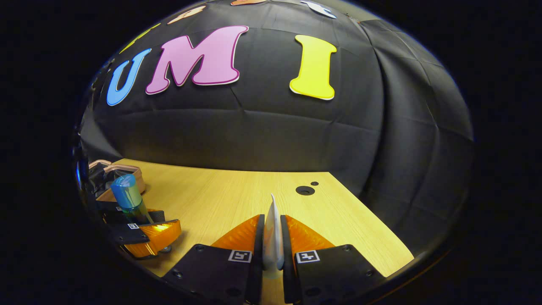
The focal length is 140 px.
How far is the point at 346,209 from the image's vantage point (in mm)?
280

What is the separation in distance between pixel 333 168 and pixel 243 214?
42.1 centimetres

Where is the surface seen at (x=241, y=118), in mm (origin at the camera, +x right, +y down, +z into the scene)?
(-91, -133, 394)

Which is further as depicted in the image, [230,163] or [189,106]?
[230,163]

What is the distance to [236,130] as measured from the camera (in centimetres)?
41.1

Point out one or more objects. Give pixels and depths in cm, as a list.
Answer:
- padded black cloth wall (275, 131): 42.6 cm

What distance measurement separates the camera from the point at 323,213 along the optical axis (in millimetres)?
273

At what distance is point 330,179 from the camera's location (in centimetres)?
46.2

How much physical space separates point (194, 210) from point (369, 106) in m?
0.708

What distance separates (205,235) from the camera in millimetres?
184

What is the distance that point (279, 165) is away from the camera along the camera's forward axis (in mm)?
497

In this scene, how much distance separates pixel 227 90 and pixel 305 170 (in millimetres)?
424

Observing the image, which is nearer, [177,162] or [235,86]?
[235,86]

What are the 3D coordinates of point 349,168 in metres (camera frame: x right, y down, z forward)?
(0.345, 0.061, 0.533)

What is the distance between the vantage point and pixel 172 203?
255mm

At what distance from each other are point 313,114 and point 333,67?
0.226 meters

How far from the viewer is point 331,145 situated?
47.1cm

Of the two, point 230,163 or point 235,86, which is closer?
point 235,86
